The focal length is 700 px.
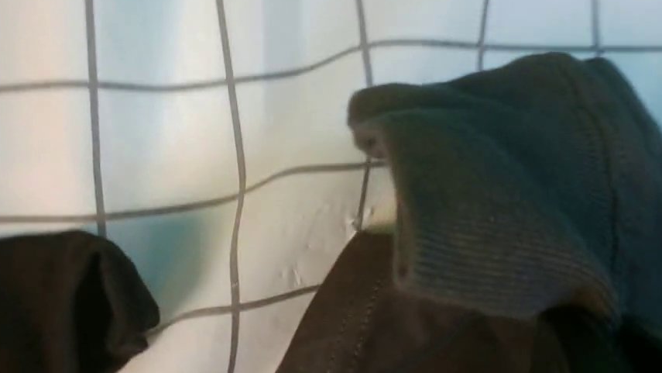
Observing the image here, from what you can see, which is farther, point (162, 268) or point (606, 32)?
point (606, 32)

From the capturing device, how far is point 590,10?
9.90 inches

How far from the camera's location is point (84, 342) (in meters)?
0.20

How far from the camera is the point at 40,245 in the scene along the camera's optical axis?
8.11 inches

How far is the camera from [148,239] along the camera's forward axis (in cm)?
21.7

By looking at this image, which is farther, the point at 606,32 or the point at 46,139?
the point at 606,32

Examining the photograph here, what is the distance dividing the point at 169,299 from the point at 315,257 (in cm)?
4.6

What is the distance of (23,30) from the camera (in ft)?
0.70

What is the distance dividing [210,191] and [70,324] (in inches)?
2.19

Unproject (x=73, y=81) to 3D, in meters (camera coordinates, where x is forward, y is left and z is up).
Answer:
(0.213, 0.078, 0.032)

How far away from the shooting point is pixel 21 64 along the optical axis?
0.695ft

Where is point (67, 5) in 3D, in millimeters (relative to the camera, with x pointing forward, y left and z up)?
(213, 80, 55)

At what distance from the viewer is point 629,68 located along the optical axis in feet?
0.82

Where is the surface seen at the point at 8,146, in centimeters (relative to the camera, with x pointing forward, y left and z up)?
(21.1, 9.6, 1.2)

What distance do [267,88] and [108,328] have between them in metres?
0.09

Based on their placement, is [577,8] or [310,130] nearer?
[310,130]

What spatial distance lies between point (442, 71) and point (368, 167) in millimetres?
42

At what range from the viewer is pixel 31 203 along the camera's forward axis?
21.1 centimetres

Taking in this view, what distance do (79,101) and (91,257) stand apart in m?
0.05

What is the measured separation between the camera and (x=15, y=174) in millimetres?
211

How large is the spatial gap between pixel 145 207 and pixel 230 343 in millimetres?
50
